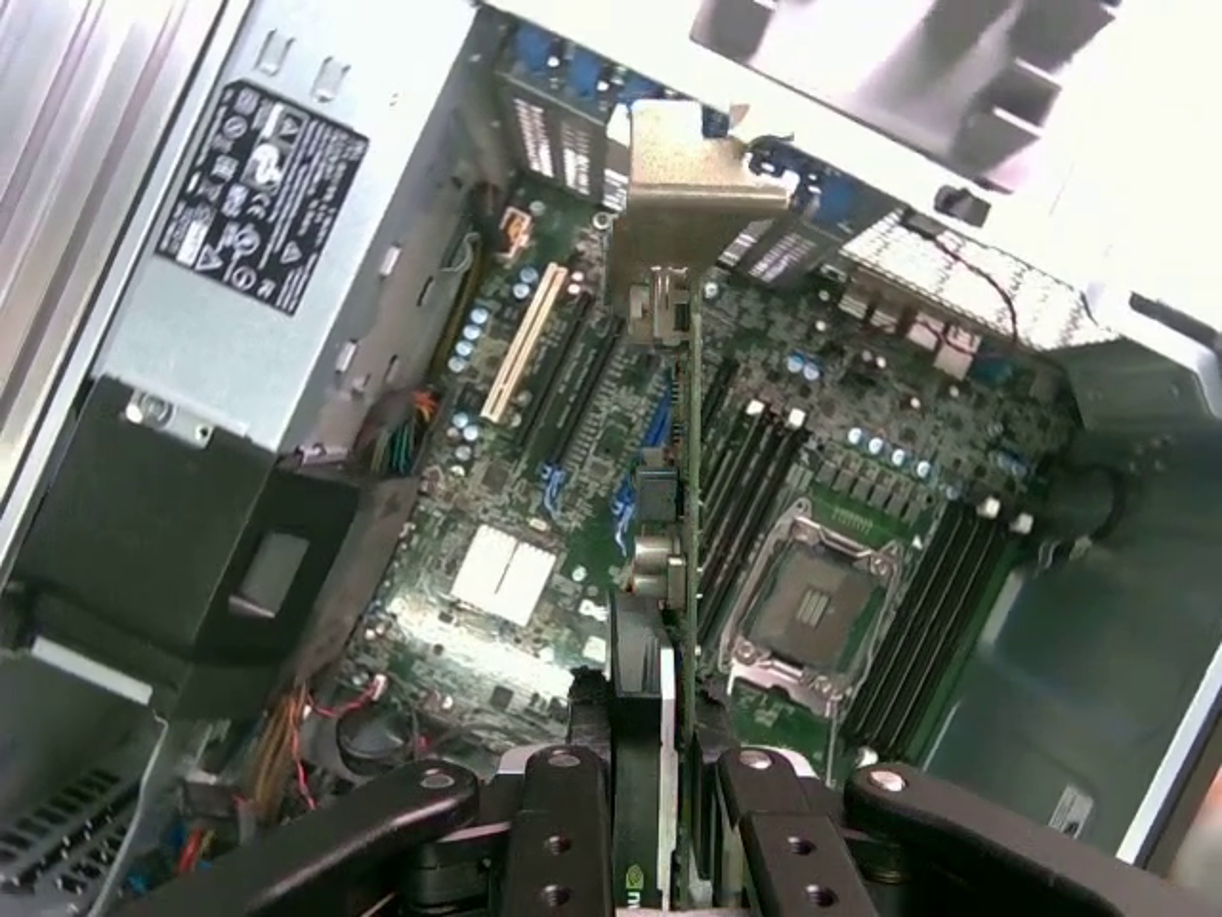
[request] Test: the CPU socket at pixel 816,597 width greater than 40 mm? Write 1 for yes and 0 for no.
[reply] 1
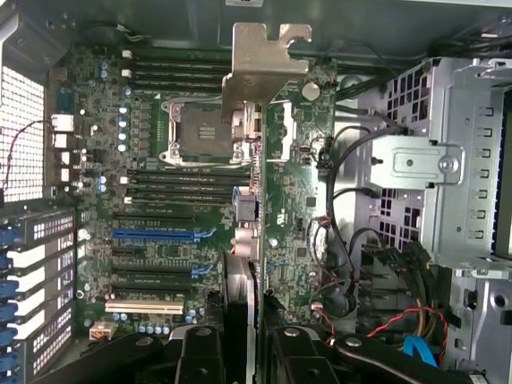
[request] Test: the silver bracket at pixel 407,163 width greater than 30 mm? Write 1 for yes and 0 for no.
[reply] 1
